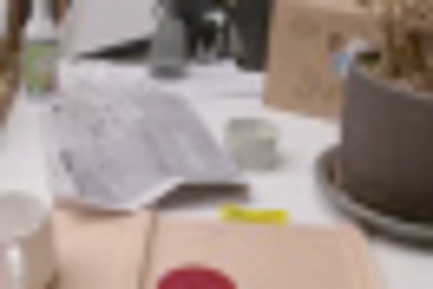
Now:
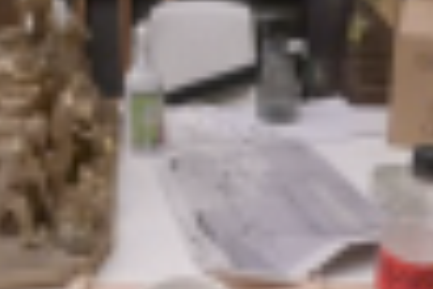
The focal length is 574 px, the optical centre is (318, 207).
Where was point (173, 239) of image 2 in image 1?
[38, 171]
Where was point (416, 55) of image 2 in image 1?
[292, 21]
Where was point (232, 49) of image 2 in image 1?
[154, 15]
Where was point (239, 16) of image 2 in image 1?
out of view
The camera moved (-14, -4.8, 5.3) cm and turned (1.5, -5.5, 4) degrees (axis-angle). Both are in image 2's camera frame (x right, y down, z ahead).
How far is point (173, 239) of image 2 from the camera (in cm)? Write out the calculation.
Same point in image 1: (38, 171)
Lens distortion: too large to triangulate
Estimated depth: about 75.1 cm
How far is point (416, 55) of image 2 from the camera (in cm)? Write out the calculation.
Same point in image 1: (292, 21)
Lens distortion: too large to triangulate
Estimated depth: about 95.7 cm
